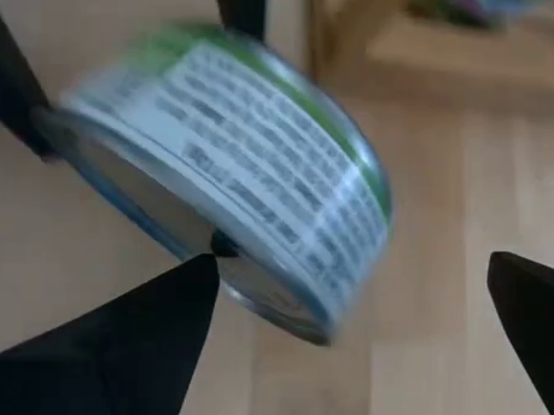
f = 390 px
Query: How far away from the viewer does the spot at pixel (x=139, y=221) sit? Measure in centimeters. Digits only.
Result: 13.7
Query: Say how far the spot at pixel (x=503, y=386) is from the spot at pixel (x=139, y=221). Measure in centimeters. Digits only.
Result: 17.1
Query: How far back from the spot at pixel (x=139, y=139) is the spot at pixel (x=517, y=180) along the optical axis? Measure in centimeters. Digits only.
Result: 12.0
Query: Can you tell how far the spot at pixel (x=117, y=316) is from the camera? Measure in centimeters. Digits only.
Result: 7.1
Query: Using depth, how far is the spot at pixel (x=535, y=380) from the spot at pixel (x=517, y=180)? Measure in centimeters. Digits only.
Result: 13.7
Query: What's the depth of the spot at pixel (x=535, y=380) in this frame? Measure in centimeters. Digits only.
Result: 8.4
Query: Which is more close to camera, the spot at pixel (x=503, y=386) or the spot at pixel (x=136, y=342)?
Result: spot at pixel (x=136, y=342)
